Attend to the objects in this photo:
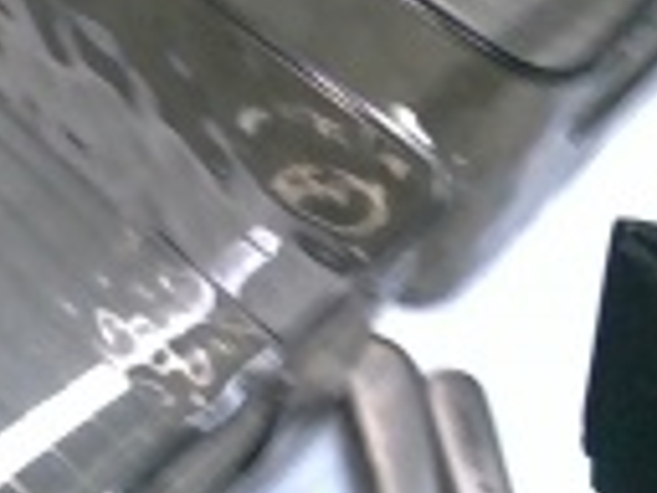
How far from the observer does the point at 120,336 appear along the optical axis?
228 mm

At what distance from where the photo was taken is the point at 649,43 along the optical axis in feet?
0.756

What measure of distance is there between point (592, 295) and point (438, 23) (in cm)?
9.7

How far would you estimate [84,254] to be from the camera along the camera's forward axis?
9.28 inches

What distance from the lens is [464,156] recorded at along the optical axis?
0.206m

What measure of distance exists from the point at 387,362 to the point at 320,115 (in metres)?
0.071

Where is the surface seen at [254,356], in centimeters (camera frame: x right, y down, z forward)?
(-1.6, 2.3, 23.2)

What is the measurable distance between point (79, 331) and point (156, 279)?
0.020m

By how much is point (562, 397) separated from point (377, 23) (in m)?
0.095

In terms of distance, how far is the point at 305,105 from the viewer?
18.2cm

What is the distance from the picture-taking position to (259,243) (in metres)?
0.218

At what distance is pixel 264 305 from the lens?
0.238 metres

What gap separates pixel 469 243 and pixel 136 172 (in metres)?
0.070

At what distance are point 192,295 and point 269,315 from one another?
0.66 inches

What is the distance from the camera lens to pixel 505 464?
0.771 ft

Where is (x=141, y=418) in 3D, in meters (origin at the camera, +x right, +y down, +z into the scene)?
(-0.037, 0.034, 0.219)

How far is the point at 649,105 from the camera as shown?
0.299 m

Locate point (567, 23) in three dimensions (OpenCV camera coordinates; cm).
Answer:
(6.1, -5.9, 30.7)
